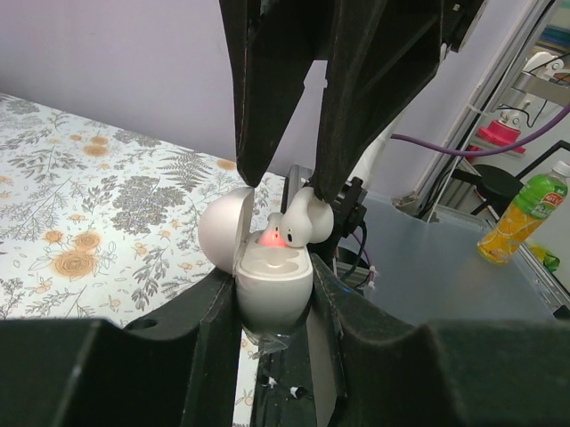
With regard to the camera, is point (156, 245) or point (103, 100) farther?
point (103, 100)

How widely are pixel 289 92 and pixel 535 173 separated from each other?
6.878 ft

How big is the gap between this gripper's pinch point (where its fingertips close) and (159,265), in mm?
333

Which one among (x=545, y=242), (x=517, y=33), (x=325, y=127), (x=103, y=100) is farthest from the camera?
(x=545, y=242)

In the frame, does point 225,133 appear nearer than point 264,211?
No

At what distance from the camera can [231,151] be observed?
0.764 m

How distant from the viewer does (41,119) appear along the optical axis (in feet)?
2.126

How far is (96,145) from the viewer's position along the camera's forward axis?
63.0cm

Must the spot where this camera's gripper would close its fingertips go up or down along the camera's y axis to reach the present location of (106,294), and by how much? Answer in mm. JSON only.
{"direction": "down", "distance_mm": 69}

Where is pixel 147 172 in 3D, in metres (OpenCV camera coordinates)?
(-0.227, -0.078, 0.607)

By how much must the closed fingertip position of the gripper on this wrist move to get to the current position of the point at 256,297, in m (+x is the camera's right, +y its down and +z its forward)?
(-0.005, 0.005, -0.050)

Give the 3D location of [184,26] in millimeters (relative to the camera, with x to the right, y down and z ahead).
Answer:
(-171, -349, 634)

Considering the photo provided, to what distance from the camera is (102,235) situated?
1.502 ft

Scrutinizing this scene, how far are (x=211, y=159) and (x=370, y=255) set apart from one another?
36.3 cm

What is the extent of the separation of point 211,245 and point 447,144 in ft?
2.384

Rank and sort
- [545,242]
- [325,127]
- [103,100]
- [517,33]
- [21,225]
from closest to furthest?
[325,127] < [21,225] < [517,33] < [103,100] < [545,242]

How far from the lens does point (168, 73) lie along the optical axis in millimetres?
682

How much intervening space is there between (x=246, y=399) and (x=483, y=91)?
2.420 ft

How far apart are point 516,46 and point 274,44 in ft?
2.140

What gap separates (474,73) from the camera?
64.7 cm

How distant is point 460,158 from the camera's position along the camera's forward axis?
27.44 inches

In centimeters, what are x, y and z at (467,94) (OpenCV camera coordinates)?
(36.6, -23.6, 66.9)

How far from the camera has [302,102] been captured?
27.67 inches

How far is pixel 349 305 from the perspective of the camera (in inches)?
3.44

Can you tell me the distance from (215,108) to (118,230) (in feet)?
1.155

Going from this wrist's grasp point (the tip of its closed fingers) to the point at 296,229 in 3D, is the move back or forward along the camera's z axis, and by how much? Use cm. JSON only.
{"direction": "back", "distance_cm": 2.5}

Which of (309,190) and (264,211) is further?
(264,211)
